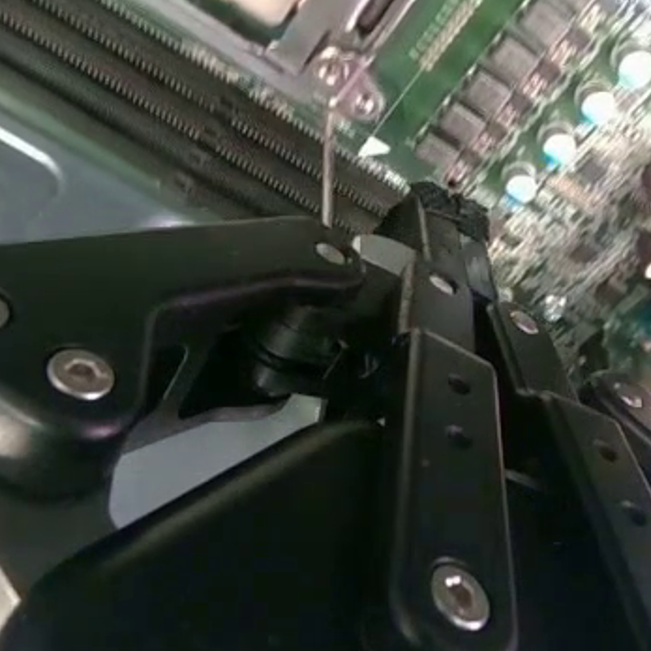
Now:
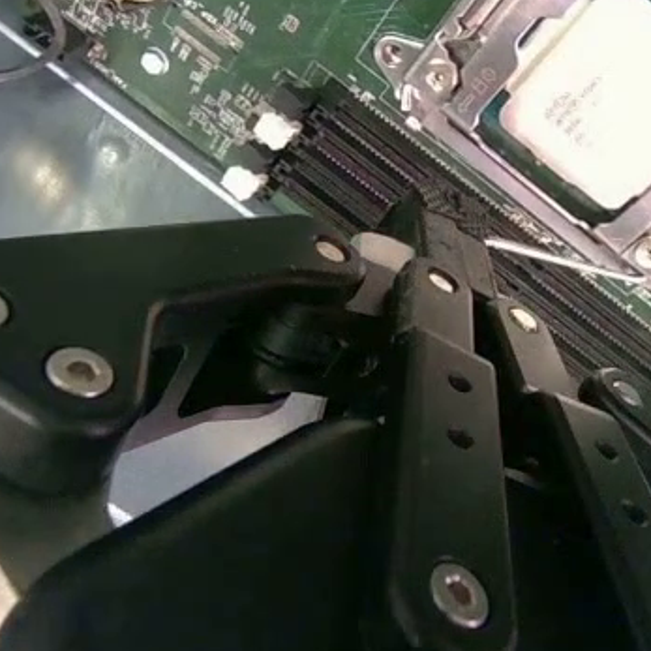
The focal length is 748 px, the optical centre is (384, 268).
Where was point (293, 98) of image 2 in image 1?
out of view
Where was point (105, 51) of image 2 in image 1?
out of view
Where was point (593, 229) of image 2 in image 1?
[266, 52]
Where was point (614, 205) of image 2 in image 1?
[277, 19]
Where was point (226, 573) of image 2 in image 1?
on the gripper
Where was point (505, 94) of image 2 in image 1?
out of view
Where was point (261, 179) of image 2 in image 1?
out of view
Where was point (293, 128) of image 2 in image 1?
out of view
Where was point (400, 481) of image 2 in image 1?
on the gripper
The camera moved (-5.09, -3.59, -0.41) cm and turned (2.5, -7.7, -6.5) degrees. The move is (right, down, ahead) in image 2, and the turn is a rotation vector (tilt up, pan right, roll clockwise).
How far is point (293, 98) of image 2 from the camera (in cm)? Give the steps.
Same point in image 1: out of view, so can't triangulate
Estimated depth: about 18.0 cm
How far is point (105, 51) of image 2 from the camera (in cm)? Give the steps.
Same point in image 1: out of view, so can't triangulate
Estimated depth: about 21.1 cm
